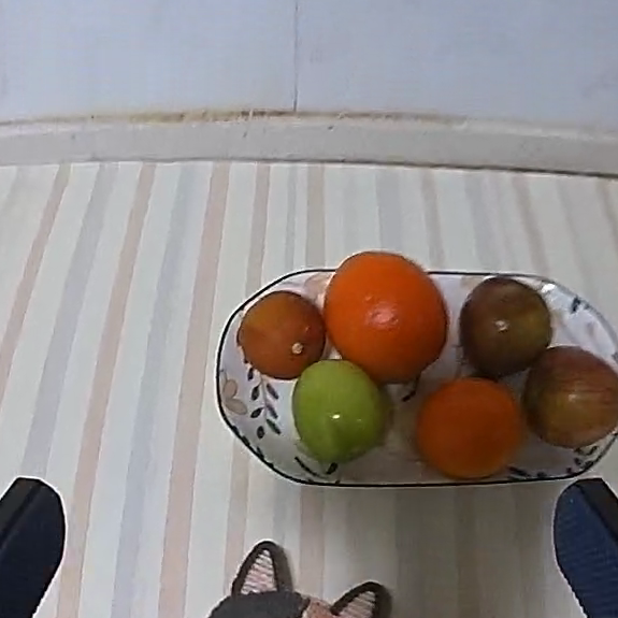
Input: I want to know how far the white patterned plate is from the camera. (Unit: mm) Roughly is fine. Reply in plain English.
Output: Maybe 411 millimeters.
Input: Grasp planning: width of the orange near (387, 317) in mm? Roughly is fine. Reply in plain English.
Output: Looks like 79 millimeters.
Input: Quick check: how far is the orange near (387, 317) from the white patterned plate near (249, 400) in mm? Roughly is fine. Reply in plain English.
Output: Just about 102 millimeters.
